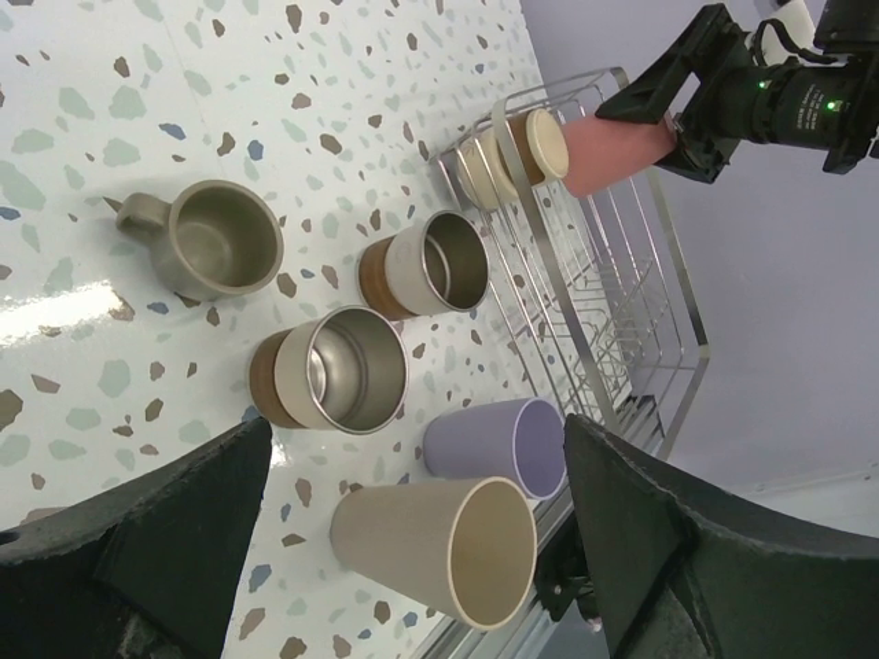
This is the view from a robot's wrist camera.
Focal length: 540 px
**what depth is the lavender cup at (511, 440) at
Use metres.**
About 0.388 m

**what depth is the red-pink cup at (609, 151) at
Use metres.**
About 0.493 m

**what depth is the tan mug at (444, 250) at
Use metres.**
About 0.450 m

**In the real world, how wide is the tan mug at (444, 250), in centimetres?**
About 6.6 cm

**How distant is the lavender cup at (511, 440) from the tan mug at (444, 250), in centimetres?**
About 16.6 cm

